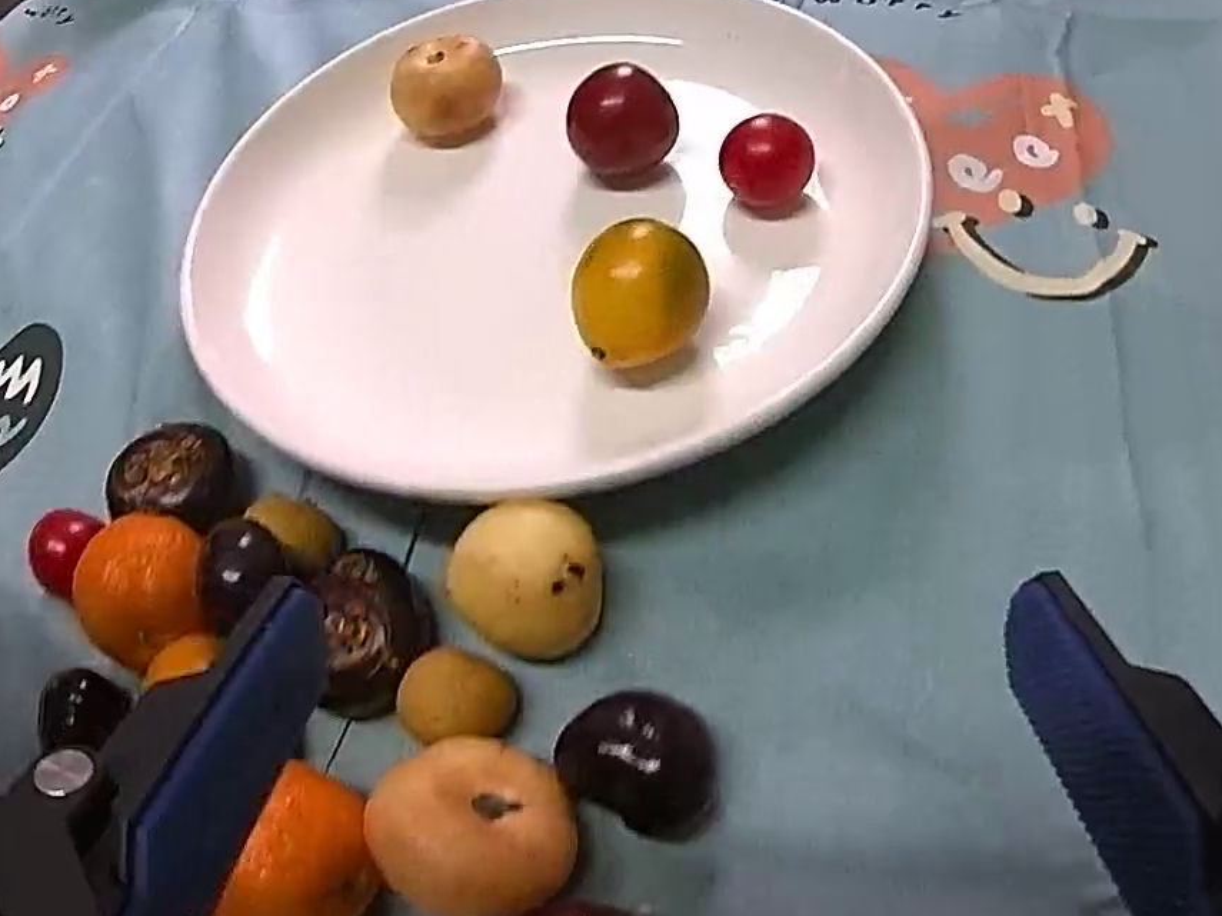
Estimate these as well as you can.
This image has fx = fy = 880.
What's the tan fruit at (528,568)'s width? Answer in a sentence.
To fit around the tan fruit at (528,568), the fingers should spread 3.7 centimeters.
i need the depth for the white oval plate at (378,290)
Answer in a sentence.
The distance from the camera to the white oval plate at (378,290) is 29.1 centimeters.
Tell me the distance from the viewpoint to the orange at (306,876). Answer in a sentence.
Relative to the camera, the orange at (306,876) sits at a depth of 14.4 centimeters.
